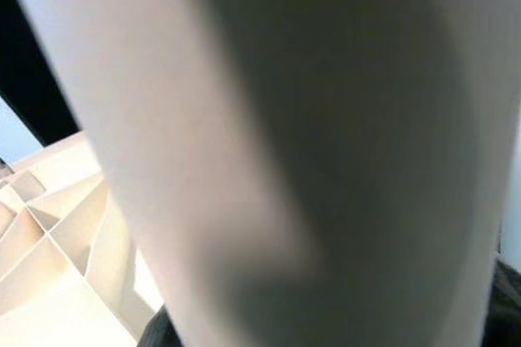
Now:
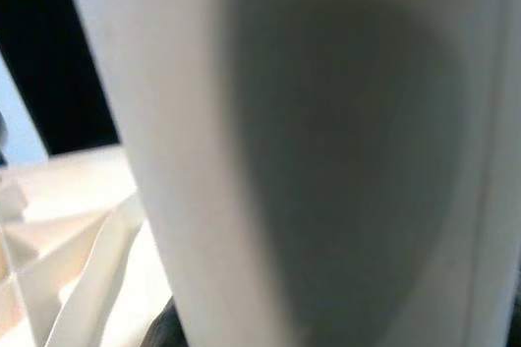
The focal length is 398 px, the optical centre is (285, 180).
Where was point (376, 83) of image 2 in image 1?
out of view
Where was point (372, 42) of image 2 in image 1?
out of view
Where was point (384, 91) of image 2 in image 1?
out of view
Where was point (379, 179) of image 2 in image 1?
out of view
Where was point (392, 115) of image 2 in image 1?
out of view
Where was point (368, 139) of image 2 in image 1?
out of view
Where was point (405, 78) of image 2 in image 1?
out of view
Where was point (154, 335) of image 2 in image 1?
on the gripper
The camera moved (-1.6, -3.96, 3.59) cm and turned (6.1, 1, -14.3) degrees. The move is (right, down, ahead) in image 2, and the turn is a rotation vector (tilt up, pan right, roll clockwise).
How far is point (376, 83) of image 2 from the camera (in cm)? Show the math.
Same point in image 1: out of view, so can't triangulate
Depth by eye ≈ 4.2 cm
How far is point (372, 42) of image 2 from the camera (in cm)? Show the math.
Same point in image 1: out of view, so can't triangulate
Depth by eye ≈ 4.1 cm
